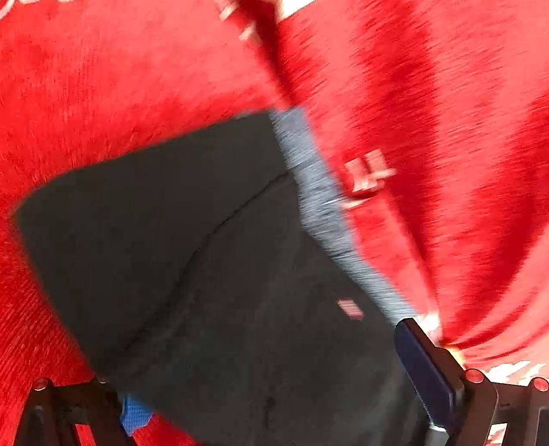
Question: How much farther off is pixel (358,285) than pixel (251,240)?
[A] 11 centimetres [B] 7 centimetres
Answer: B

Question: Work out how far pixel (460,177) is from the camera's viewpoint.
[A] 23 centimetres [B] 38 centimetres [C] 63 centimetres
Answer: A

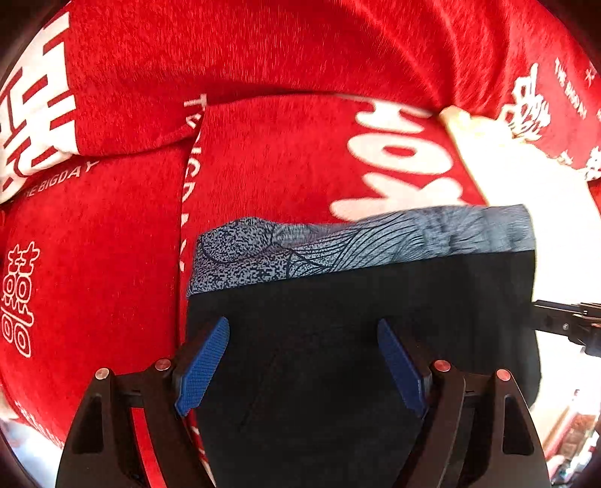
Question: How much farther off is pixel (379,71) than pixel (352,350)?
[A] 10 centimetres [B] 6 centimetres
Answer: A

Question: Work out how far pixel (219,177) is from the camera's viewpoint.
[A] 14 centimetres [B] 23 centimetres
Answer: B

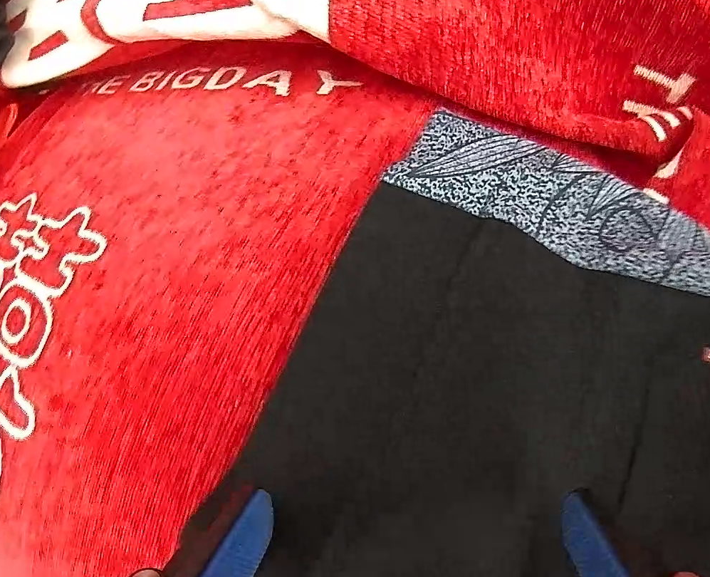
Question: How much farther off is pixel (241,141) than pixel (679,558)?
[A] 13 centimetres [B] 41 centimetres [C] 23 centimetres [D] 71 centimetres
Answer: A

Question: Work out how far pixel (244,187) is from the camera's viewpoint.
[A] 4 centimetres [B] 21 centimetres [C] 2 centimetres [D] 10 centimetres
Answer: B

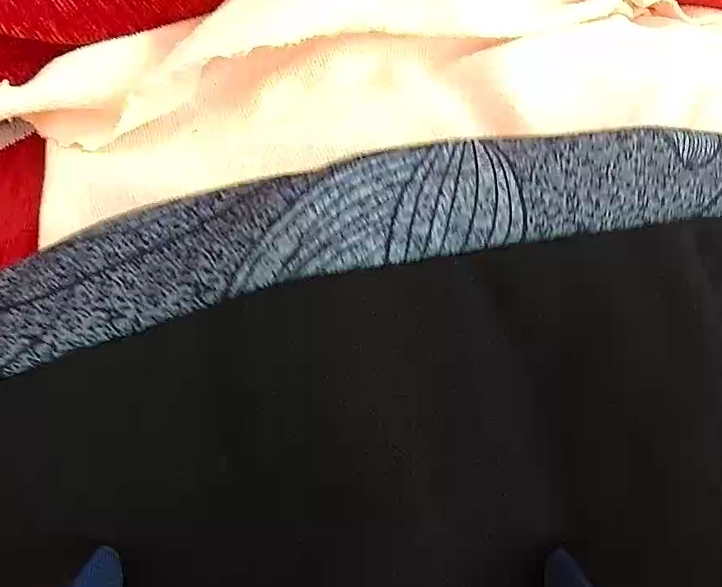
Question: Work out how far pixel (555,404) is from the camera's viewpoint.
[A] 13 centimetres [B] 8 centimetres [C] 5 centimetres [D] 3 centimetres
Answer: A

